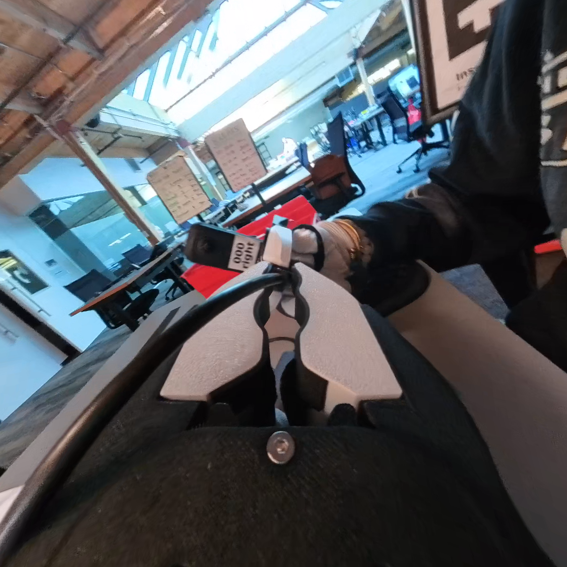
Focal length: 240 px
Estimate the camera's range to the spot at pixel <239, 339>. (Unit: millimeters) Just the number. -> 79
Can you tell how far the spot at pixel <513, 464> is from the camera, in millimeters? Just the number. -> 127
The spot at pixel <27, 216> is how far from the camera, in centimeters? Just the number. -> 444.9
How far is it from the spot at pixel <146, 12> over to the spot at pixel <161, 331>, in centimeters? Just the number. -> 459.1
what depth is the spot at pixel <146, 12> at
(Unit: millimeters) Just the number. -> 3059
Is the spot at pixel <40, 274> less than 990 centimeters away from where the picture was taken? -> yes
